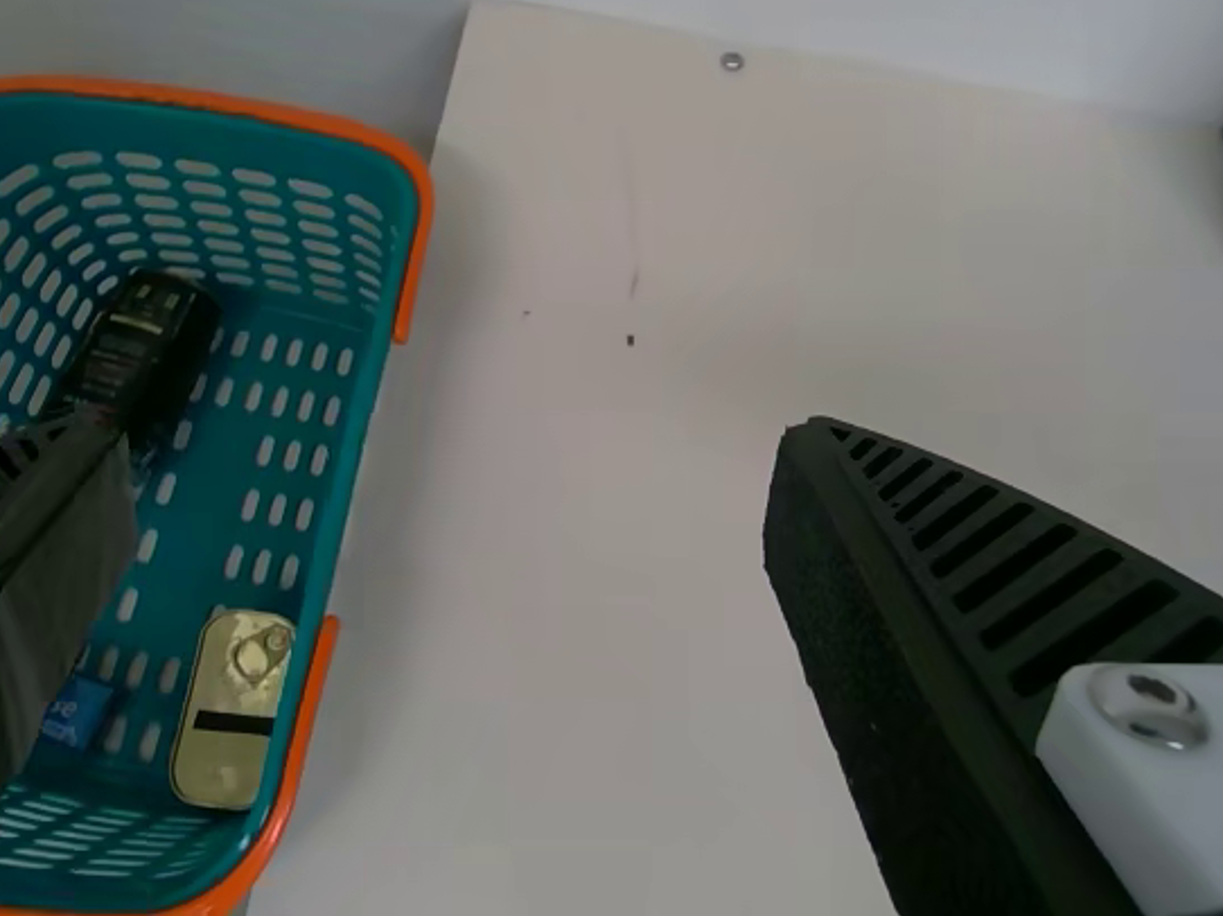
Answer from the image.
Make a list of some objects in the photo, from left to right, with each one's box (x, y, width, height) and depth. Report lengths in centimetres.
blue packet: [41, 675, 72, 74], 49.0 cm
black electronic device: [47, 271, 174, 189], 53.5 cm

